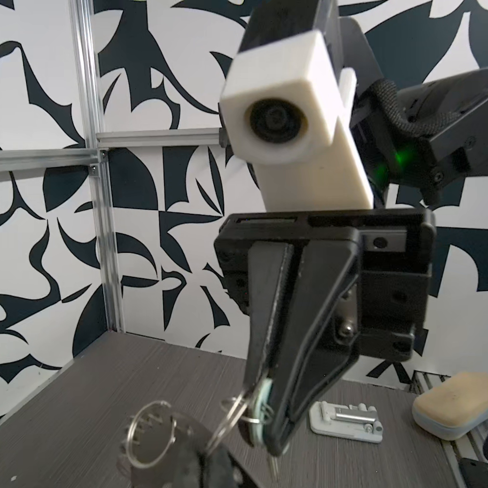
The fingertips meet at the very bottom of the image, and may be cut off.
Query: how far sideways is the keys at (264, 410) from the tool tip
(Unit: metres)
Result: 0.024 m right
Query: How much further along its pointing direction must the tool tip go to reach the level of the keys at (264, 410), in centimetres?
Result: ~2.2 cm
